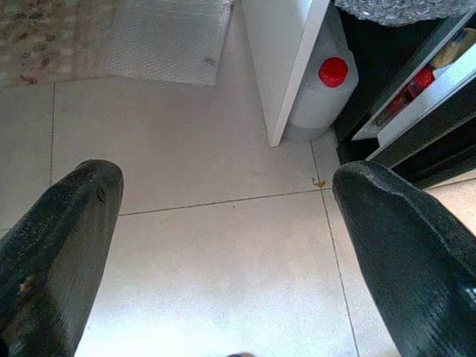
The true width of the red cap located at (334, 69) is 4 centimetres.
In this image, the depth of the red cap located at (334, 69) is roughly 51 centimetres.
